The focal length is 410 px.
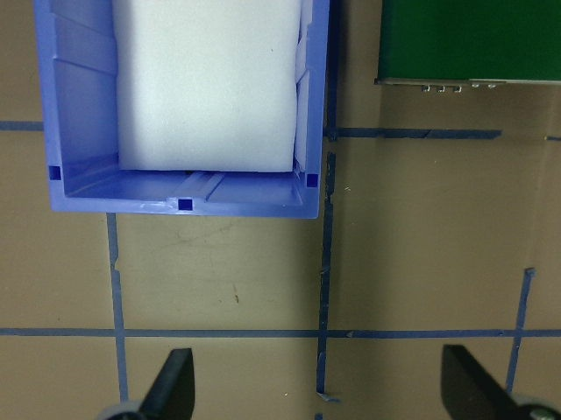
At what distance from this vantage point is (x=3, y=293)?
468mm

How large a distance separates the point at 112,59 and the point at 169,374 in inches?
13.23

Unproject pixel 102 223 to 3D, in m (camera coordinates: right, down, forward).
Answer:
(-0.201, 0.015, 0.450)

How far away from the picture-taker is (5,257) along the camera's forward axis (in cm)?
45.8

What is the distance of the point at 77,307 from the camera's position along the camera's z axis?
1.552 ft

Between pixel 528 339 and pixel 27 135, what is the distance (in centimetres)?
61.8

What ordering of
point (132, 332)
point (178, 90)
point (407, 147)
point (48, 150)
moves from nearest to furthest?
point (48, 150)
point (178, 90)
point (407, 147)
point (132, 332)

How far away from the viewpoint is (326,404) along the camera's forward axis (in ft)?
1.665

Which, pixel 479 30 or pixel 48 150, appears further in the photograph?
pixel 479 30

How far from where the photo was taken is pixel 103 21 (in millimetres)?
356

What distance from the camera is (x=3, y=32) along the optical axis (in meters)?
0.405

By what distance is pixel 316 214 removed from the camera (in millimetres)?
312

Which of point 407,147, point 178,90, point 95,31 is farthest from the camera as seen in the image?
point 407,147

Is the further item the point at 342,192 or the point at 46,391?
the point at 46,391

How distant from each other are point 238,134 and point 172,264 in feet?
0.568

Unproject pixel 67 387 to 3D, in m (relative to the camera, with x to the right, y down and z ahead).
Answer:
(-0.266, 0.218, 0.497)

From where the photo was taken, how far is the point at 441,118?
0.430m

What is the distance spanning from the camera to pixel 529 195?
0.451m

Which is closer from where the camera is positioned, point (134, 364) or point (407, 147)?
point (407, 147)

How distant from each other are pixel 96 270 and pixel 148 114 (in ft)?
0.644

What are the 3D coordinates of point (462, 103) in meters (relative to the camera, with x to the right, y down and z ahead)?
(0.188, -0.113, 0.427)

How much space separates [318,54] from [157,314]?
0.347 meters

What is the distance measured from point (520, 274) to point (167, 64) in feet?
1.471
